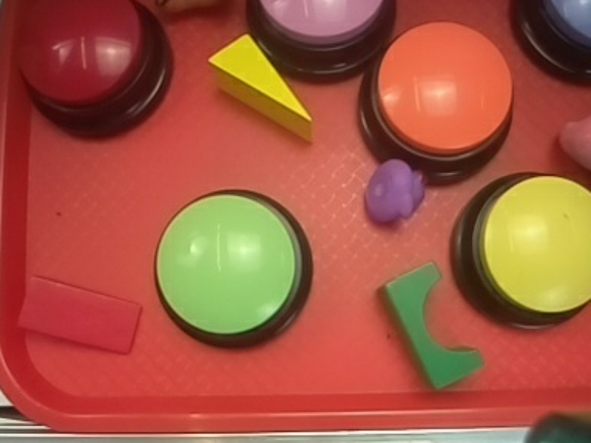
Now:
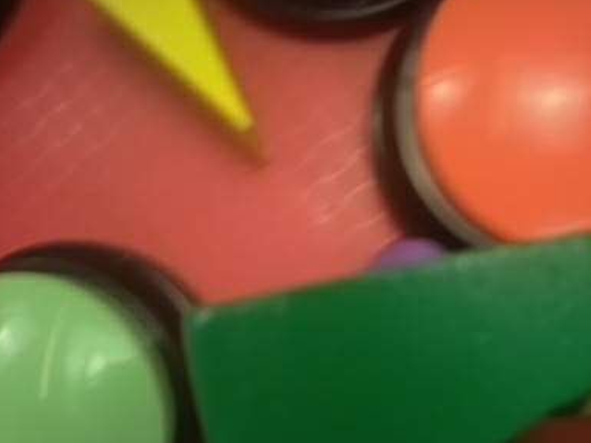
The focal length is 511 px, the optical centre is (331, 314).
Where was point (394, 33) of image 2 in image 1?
[362, 75]
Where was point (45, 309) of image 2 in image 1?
[232, 213]
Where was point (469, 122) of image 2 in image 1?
[404, 105]
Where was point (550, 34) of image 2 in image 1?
[430, 64]
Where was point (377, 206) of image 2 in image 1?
[368, 156]
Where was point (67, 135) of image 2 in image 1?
[206, 146]
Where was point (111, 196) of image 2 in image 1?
[235, 173]
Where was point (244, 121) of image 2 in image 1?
[309, 119]
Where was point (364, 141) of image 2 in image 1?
[356, 127]
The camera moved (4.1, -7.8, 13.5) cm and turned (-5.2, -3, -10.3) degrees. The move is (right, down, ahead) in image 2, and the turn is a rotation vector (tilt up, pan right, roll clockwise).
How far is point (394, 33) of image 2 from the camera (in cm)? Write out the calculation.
In image 1: (362, 75)
Lens distortion: too large to triangulate
Estimated depth ≈ 13.5 cm
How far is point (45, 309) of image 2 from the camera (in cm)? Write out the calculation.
In image 1: (232, 213)
Lens distortion: too large to triangulate
Estimated depth ≈ 11.3 cm
